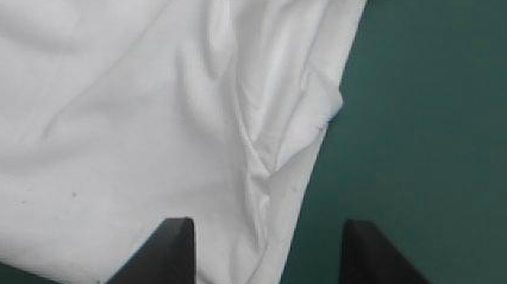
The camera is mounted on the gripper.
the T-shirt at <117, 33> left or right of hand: left
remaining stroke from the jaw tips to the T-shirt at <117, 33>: 23.1 cm
